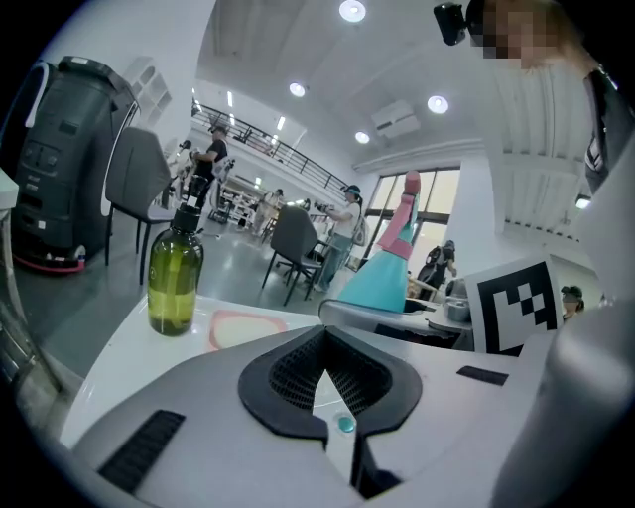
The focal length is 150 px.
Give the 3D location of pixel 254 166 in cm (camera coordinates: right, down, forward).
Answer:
(-243.3, -318.2, 479.6)

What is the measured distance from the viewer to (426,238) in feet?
12.299

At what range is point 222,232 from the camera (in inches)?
109.37

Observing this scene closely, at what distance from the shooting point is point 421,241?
3.848m

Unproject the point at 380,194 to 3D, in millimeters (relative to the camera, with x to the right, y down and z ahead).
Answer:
(2391, -2332, 5589)

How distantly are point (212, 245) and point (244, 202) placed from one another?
3.339 meters

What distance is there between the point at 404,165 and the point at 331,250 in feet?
15.840

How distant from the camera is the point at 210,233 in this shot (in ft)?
7.726

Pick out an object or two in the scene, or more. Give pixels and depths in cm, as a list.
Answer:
- spray bottle (382, 279): 13.3 cm

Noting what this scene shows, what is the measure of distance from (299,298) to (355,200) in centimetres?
146.0

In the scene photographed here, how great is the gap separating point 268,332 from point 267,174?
616.7cm

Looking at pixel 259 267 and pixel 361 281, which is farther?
pixel 259 267

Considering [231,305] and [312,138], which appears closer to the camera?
[231,305]

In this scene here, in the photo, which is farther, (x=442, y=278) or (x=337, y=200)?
(x=337, y=200)

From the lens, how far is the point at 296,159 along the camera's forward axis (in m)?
5.363

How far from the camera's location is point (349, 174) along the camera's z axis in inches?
251.29

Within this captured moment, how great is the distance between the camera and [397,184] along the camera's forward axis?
503.8 cm

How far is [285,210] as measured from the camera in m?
1.172
